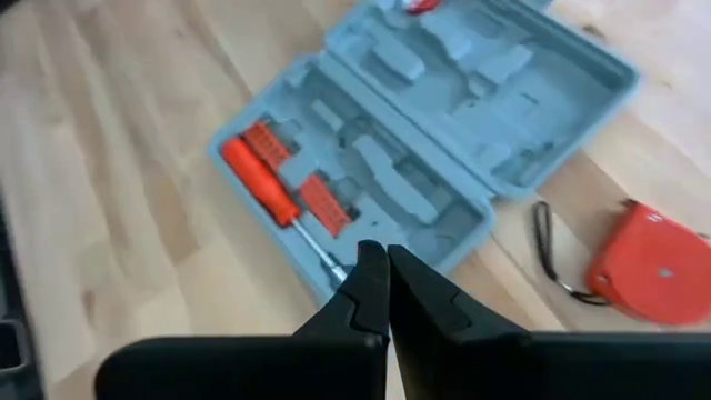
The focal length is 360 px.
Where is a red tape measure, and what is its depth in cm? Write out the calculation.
Position in the image: (651, 261)
Endpoints: (635, 315), (683, 227)
Size in the image = √((683 - 635)² + (315 - 227)²) = 100 px
Actual size ≈ 5.8 cm
Distance from the camera = focal length × actual size / size in the image = 360 × 5.8 / 100 = 20.9 cm
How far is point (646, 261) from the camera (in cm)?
20.4
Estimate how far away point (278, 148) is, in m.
0.286
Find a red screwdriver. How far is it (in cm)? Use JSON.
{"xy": [272, 182], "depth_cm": 27.4}
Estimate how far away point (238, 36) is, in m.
0.352
